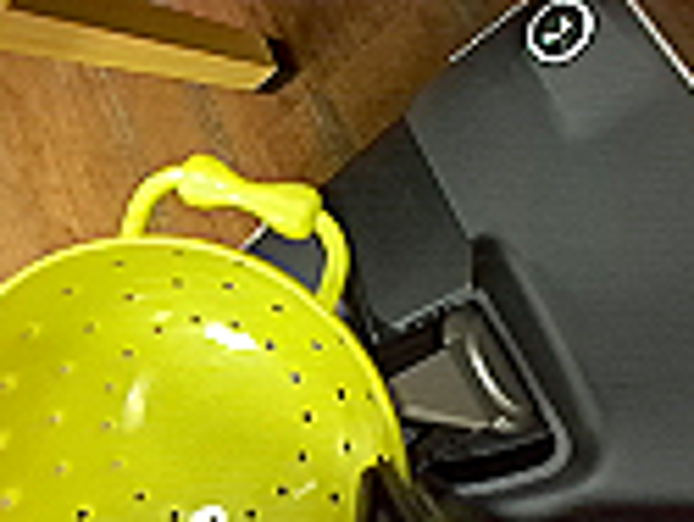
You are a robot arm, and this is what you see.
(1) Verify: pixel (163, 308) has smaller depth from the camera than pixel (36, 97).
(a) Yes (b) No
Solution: (a) Yes
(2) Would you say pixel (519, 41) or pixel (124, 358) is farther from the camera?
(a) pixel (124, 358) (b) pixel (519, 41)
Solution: (b) pixel (519, 41)
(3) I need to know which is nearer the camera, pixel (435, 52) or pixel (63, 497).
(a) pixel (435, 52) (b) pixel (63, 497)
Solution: (b) pixel (63, 497)
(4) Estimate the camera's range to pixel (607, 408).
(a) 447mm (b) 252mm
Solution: (a) 447mm
